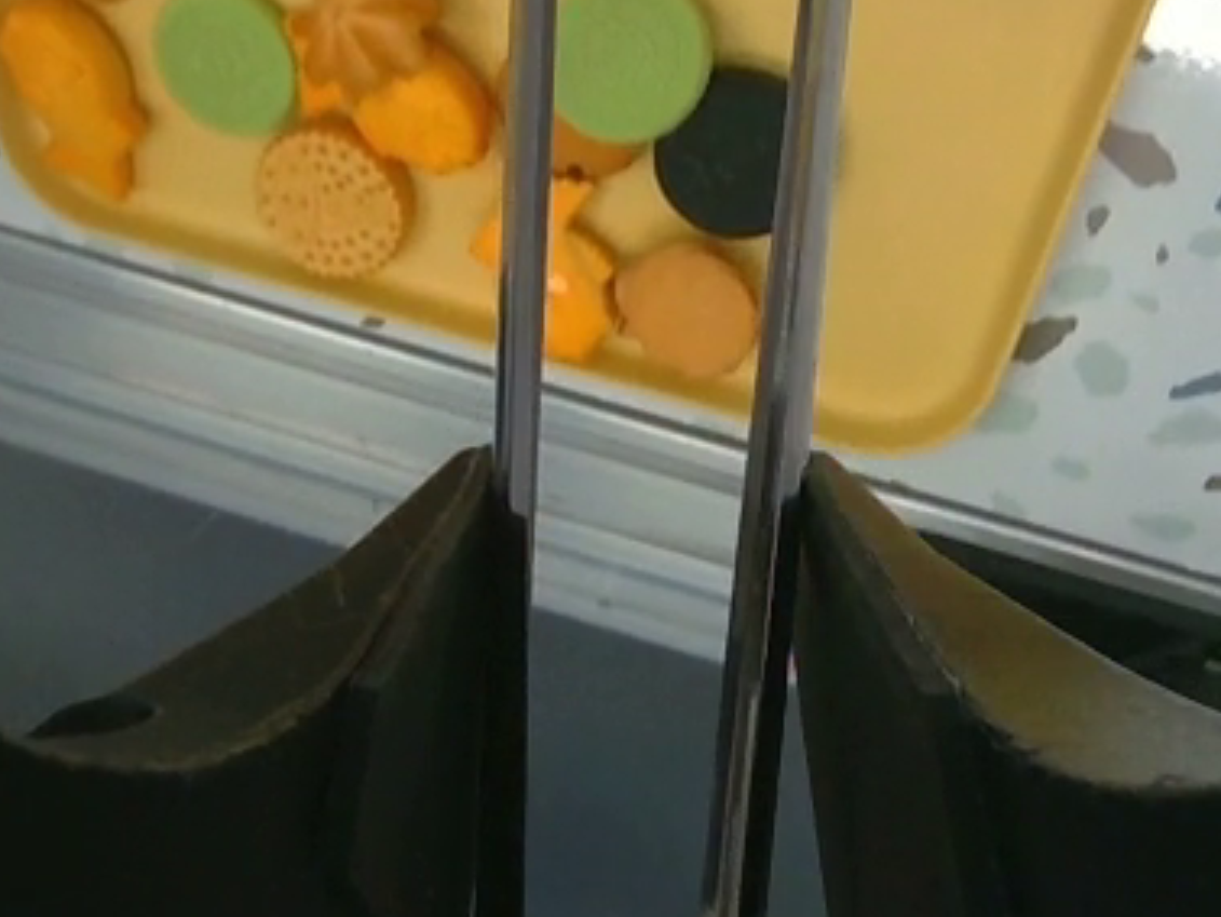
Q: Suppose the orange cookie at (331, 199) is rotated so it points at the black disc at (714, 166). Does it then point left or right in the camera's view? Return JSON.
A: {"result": "right"}
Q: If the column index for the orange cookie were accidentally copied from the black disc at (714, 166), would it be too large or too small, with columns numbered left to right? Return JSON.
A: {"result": "too large"}
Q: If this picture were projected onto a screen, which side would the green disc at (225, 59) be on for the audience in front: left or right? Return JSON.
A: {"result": "left"}
